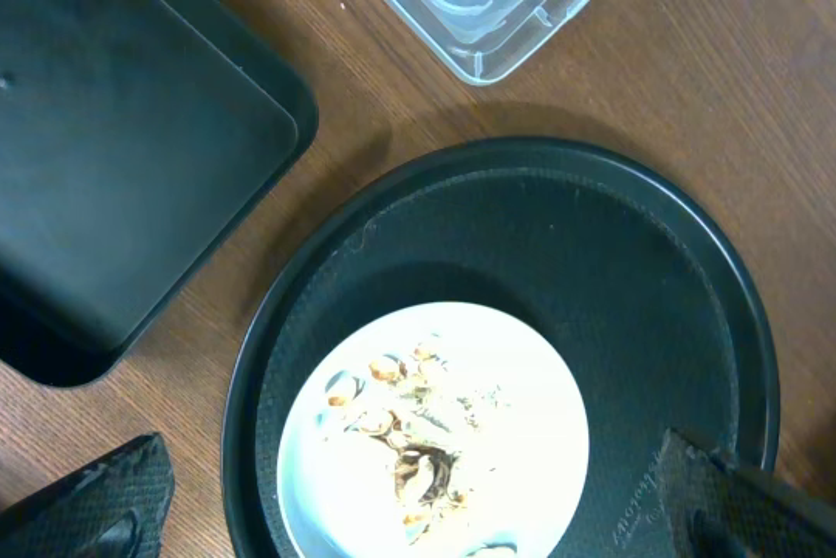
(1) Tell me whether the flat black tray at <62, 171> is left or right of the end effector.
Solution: Left, judging by the image.
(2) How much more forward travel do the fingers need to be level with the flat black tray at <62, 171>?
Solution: The flat black tray at <62, 171> is 18.3 cm ahead.
